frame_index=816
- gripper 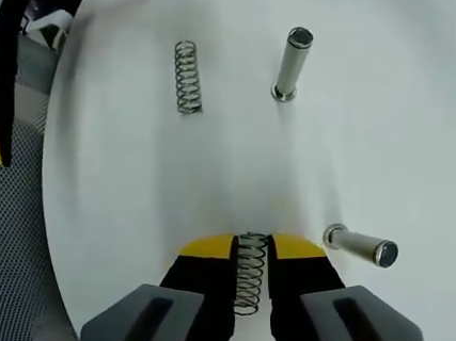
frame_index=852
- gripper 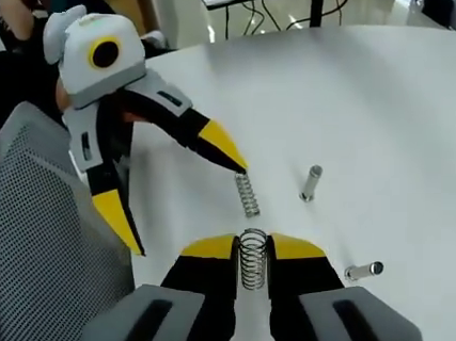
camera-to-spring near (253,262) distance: 12 centimetres
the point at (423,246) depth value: 18 centimetres
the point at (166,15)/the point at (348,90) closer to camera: The point at (348,90)
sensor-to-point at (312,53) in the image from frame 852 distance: 38 centimetres
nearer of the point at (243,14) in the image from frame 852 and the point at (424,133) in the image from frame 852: The point at (424,133) in the image from frame 852
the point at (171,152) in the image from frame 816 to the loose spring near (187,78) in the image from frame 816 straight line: 5 centimetres
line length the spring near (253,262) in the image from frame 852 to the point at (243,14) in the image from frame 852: 272 centimetres
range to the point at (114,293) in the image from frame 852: 22 centimetres
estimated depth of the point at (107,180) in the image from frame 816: 14 centimetres
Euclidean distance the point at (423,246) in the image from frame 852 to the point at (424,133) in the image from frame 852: 18 centimetres
